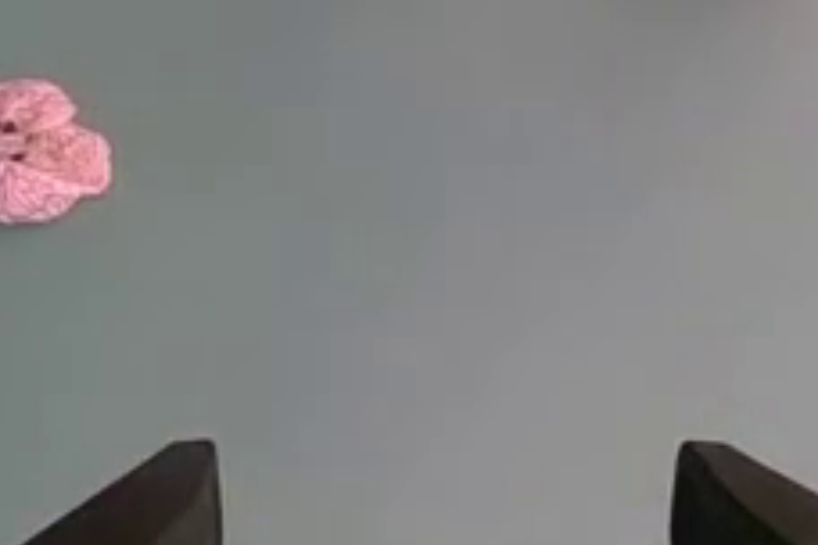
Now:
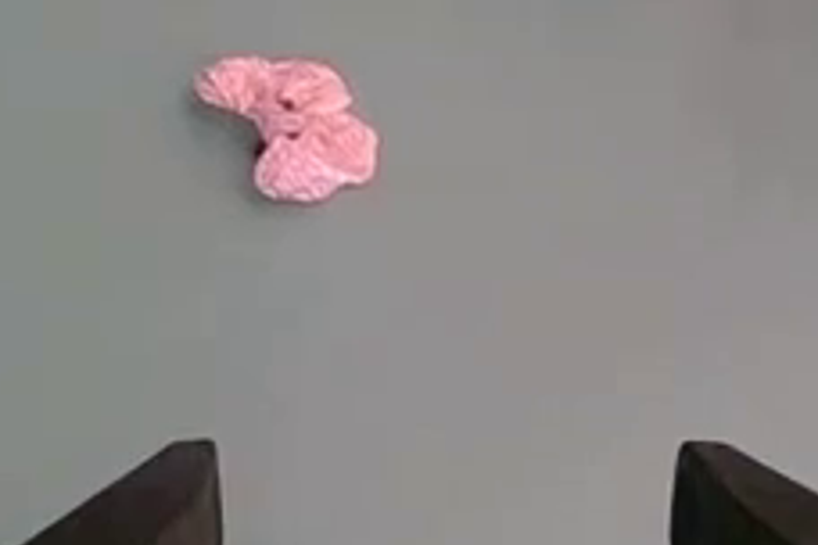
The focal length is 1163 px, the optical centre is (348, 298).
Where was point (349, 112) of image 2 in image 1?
[76, 124]
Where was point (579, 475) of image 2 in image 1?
[367, 457]
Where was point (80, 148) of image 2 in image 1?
out of view
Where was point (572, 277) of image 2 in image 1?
[333, 258]
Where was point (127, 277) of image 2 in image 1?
out of view
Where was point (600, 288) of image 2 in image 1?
[364, 264]
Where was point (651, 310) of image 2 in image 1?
[418, 278]
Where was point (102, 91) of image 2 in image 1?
out of view
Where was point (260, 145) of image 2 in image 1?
out of view
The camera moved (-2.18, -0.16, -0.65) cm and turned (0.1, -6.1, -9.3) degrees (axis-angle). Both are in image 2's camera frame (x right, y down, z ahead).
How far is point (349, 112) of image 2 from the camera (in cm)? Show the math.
In image 1: (76, 124)
Lens distortion: small
With the camera's turn undone = (76, 124) rotated by (-0.1, 6.1, 9.3) degrees = (234, 98)
Parallax in x = 234 - 349 = -115 px
Pixels from centre = 234 - 348 = -114 px
Depth = (focal length * move right - pixels from centre * move ahead) / parallax = (1163 * (-2.18) - (-114) * (-0.65)) / (-115) = (-2535.34 - 74.1) / (-115) = -2609.44 / (-115) = 22.7 cm
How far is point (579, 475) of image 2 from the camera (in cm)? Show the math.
In image 1: (367, 457)
Lens distortion: small
With the camera's turn undone = (367, 457) rotated by (-0.1, 6.1, 9.3) degrees = (465, 471)
Parallax in x = 465 - 579 = -114 px
Pixels from centre = 465 - 348 = 117 px
Depth = (focal length * move right - pixels from centre * move ahead) / parallax = (1163 * (-2.18) - 117 * (-0.65)) / (-114) = (-2535.34 - (-76.05)) / (-114) = -2459.29 / (-114) = 21.6 cm
